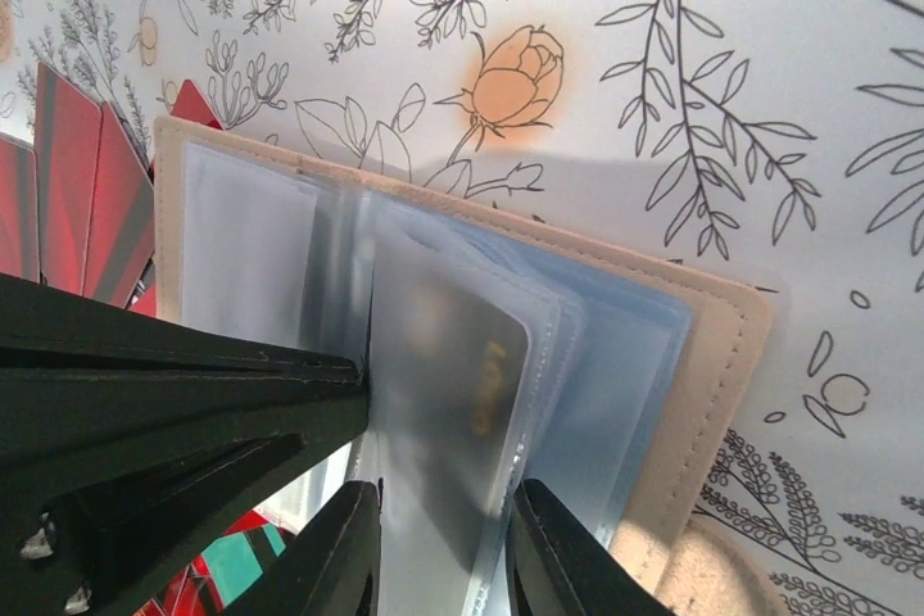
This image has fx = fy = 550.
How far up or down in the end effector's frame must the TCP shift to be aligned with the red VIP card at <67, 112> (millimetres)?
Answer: up by 52
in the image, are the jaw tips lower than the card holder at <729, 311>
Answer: yes
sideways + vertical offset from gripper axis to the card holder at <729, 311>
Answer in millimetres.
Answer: right by 43; up by 35
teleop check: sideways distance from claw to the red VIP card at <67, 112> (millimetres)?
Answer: left by 144
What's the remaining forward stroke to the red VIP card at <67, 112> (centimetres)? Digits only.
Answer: 13.9
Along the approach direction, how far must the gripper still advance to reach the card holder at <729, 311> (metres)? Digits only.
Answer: 0.007
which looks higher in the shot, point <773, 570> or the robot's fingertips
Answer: the robot's fingertips
